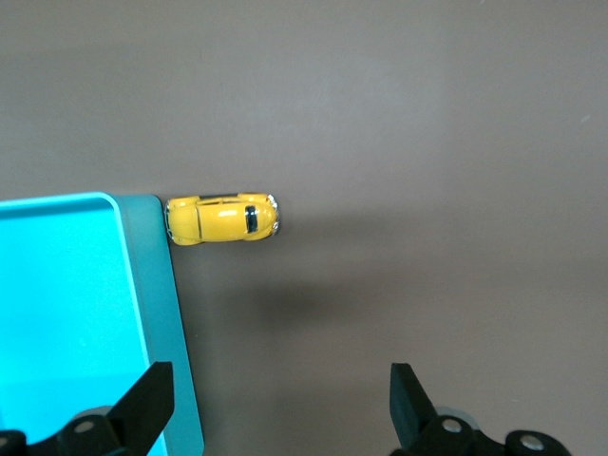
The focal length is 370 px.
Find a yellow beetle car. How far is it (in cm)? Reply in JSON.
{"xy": [239, 216], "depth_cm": 34.6}
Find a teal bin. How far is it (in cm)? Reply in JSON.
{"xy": [89, 308], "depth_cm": 39.6}
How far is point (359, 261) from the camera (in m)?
0.386
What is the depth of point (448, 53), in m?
0.346
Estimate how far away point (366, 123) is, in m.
0.359
